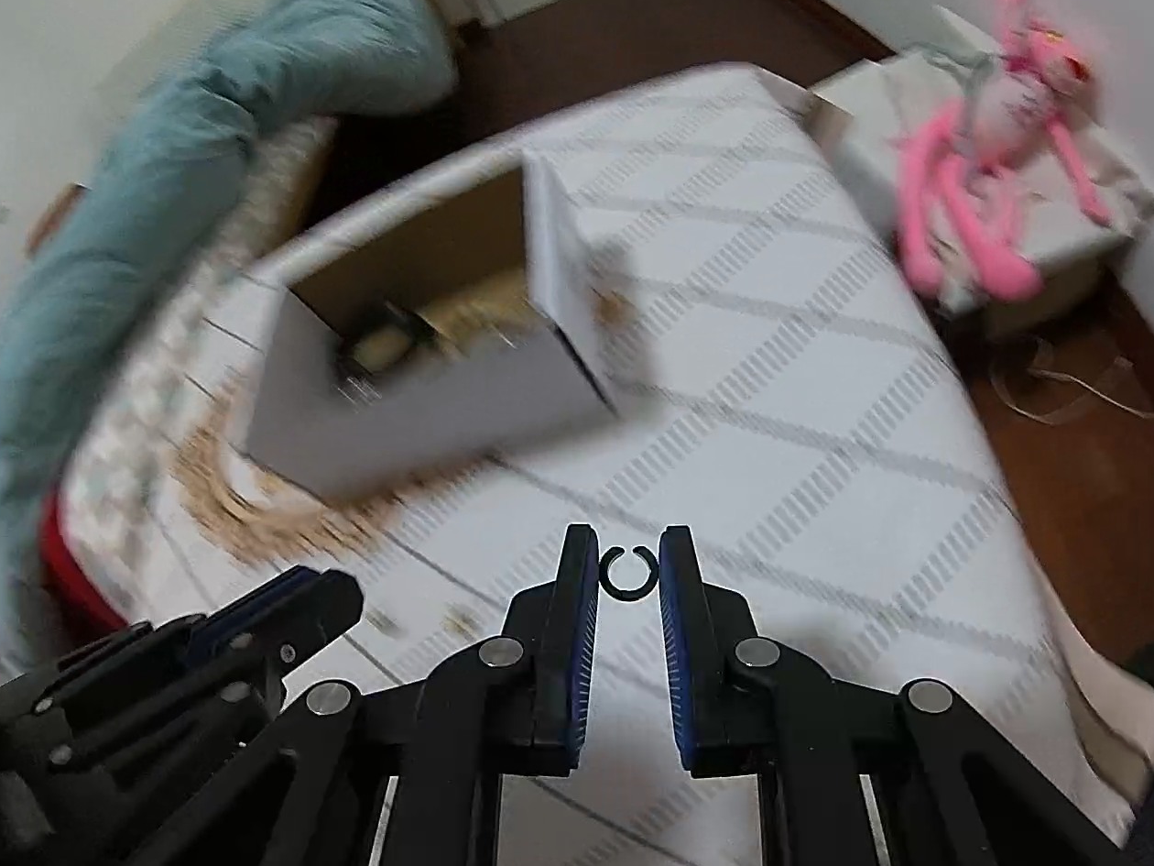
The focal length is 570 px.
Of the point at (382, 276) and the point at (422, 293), the point at (382, 276) is higher.
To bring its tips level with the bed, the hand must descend 9 cm.
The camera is 21 cm above the bed.
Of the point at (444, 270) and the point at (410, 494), the point at (410, 494) is lower.
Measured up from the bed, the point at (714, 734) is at 14 cm.
